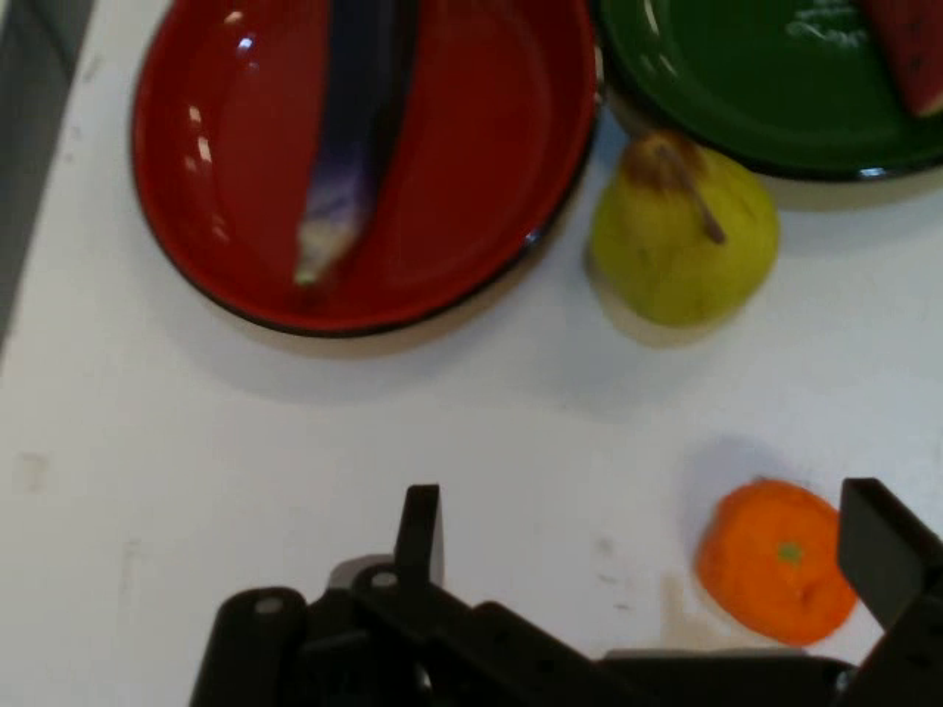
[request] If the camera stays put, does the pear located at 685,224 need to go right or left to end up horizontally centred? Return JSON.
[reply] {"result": "left"}
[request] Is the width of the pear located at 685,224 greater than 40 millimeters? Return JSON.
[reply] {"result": true}
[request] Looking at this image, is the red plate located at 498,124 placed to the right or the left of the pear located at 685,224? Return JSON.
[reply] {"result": "left"}
